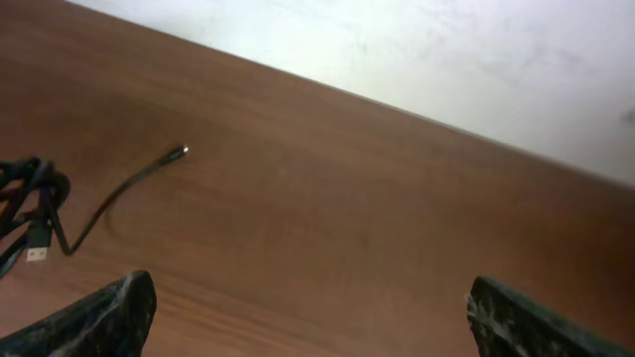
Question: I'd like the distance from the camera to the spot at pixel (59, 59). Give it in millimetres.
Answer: 499 mm.

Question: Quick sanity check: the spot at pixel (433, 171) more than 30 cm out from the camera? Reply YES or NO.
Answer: YES.

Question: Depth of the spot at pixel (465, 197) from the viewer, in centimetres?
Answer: 53 cm.

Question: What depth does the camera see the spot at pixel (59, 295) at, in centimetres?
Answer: 35 cm.

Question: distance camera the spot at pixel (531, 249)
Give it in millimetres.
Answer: 504 mm.

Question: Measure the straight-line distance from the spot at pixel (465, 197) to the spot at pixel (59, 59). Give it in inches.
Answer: 27 in.

